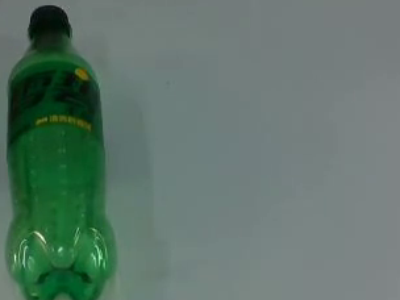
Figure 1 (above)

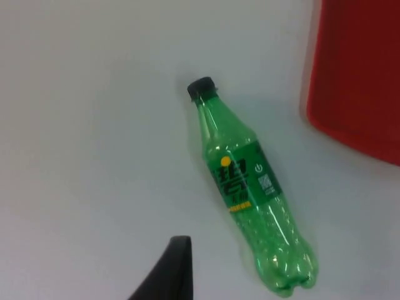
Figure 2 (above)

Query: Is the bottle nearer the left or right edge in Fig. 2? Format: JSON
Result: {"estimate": "right"}
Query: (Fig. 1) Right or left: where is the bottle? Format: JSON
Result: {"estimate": "left"}
